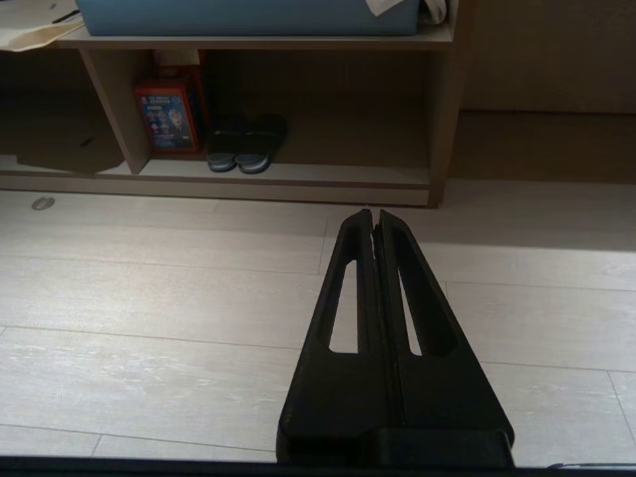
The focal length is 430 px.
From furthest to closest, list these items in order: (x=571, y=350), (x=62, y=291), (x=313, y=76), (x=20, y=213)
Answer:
1. (x=313, y=76)
2. (x=20, y=213)
3. (x=62, y=291)
4. (x=571, y=350)

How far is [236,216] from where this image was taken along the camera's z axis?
3.768 feet

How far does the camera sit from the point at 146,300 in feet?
3.17

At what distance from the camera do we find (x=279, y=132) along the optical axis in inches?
49.83

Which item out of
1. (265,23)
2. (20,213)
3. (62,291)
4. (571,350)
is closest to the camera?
(571,350)

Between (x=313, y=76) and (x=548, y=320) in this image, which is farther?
(x=313, y=76)

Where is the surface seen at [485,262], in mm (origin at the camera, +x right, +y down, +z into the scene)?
(392, 54, 987)

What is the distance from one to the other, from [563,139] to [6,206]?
5.415 feet

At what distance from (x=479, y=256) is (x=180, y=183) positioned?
79.9 centimetres

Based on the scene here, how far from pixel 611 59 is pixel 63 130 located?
1.71m

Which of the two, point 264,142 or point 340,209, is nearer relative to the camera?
point 340,209

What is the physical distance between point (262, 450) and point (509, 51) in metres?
1.31

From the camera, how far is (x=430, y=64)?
1210 mm

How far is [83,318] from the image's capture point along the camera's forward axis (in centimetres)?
94.1

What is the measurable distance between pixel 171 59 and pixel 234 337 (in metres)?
0.80

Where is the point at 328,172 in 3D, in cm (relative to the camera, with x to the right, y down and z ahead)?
(3.0, -17.5, 114.8)

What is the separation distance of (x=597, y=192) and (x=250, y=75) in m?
1.11

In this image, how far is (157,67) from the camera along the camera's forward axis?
47.80 inches

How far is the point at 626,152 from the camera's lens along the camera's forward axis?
48.90 inches

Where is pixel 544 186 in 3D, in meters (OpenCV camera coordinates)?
(0.622, -0.143, 1.156)

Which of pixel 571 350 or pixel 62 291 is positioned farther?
pixel 62 291

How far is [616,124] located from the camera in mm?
1344

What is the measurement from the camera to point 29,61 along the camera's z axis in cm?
152.8
